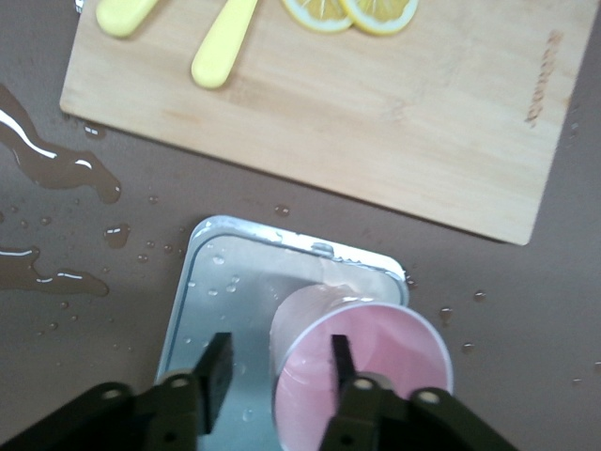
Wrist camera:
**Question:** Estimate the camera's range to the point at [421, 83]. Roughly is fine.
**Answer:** It's about 0.25 meters away.

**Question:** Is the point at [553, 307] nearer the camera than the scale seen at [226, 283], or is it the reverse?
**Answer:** The scale seen at [226, 283], I think.

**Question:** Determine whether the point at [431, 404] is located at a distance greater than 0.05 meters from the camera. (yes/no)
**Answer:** Yes

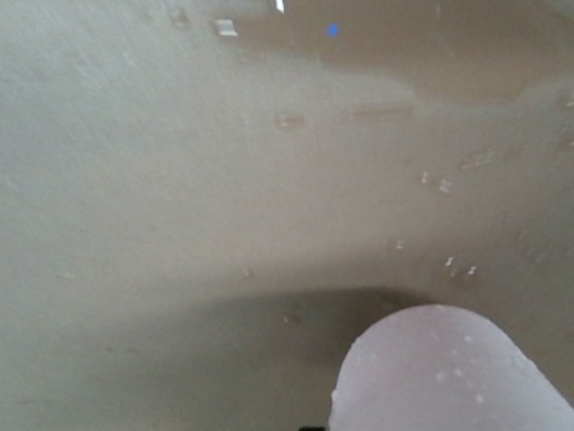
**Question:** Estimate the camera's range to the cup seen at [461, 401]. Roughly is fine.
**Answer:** It's about 0.12 meters away.

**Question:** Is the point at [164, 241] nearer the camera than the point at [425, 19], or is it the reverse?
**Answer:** The point at [425, 19], I think.

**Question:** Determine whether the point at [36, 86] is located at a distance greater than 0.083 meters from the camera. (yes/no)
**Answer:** Yes

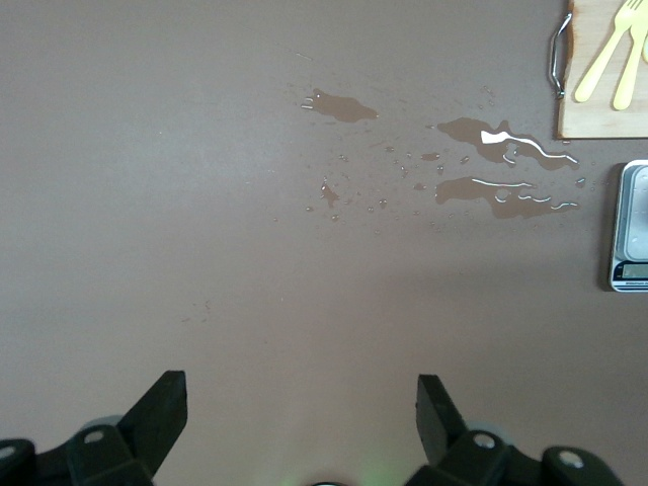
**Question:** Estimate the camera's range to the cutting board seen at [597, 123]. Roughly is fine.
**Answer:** It's about 0.58 meters away.

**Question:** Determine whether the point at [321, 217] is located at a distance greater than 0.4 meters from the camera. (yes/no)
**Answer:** Yes

